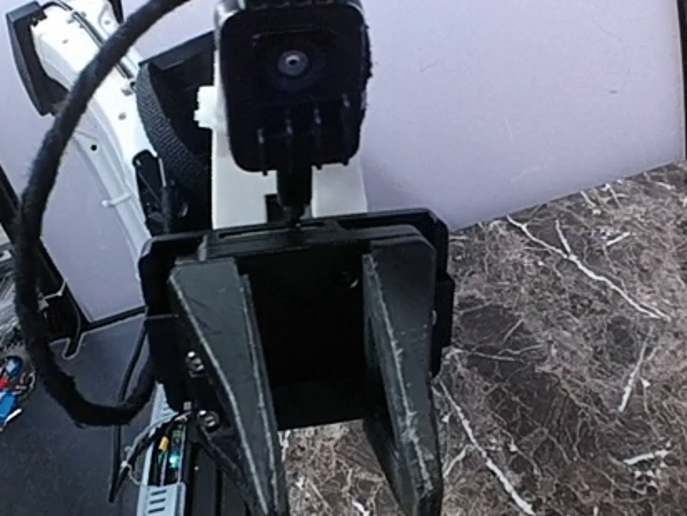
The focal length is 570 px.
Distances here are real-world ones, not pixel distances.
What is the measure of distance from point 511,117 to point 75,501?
2.357 ft

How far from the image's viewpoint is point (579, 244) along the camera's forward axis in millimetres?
661

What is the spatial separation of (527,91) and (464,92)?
0.094m

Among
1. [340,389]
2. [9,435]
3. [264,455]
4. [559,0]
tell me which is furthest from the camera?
[559,0]

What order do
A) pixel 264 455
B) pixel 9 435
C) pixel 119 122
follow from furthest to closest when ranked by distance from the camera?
pixel 9 435 → pixel 119 122 → pixel 264 455

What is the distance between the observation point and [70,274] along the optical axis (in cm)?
77.1

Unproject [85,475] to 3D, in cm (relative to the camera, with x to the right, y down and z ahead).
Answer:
(-27.3, 23.1, 53.6)

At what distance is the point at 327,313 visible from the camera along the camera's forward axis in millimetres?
181

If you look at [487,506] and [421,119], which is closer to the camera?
[487,506]

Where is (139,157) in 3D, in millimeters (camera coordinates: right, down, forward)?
(-123, -62, 328)

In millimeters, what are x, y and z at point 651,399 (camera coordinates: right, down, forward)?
(273, 120, 445)

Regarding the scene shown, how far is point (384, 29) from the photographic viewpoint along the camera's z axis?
67.6 cm

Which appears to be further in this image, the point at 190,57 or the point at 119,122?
the point at 119,122

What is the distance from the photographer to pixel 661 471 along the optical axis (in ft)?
1.260

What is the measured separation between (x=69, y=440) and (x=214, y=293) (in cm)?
56.1

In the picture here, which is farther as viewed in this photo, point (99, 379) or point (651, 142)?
point (651, 142)

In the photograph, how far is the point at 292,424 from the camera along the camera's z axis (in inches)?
7.48

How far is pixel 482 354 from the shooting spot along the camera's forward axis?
1.819 feet

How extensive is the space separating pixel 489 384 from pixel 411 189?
0.341 m

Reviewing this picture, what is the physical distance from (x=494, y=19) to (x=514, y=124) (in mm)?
150

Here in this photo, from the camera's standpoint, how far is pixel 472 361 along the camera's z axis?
1.802 ft

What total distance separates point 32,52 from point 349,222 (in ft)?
1.097

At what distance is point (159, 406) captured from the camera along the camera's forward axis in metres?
0.609
